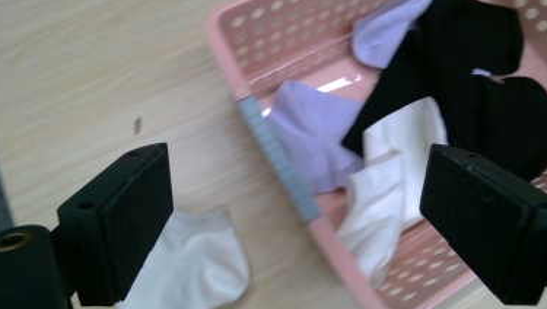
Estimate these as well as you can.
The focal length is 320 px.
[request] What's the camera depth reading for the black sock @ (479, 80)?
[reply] Roughly 10.4 inches.
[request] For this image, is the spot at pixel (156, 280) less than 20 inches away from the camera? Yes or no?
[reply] Yes.
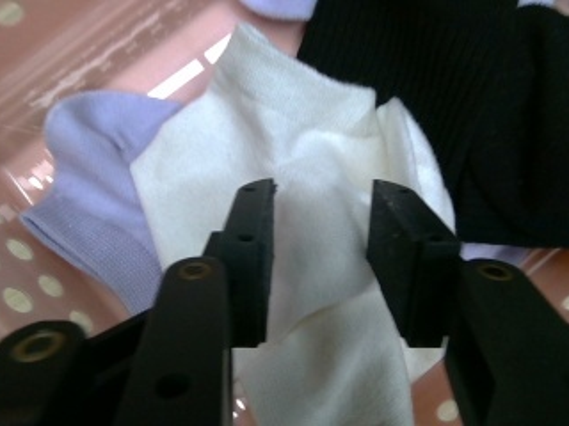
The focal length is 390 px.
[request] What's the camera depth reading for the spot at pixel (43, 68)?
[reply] Roughly 5.5 inches.
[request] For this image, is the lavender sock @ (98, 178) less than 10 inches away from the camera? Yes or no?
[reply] Yes.
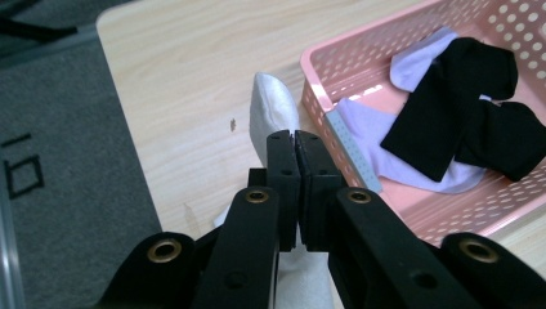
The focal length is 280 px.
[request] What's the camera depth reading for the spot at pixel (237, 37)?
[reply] Roughly 14.2 inches.
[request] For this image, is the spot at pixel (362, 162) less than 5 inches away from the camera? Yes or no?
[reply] No.
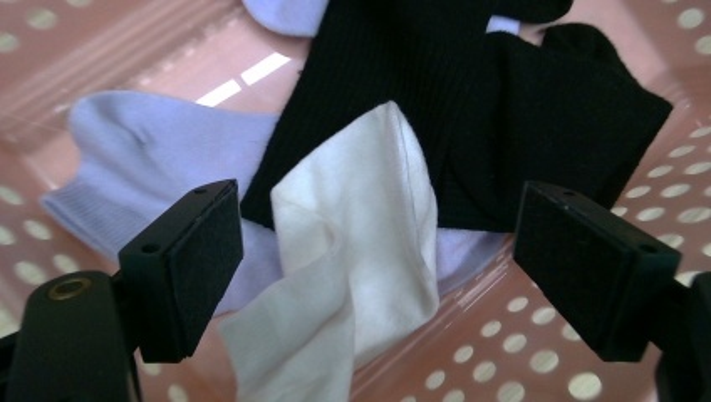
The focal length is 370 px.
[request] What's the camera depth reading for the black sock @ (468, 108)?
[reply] Roughly 5.7 inches.
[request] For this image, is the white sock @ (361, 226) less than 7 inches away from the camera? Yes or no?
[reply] Yes.
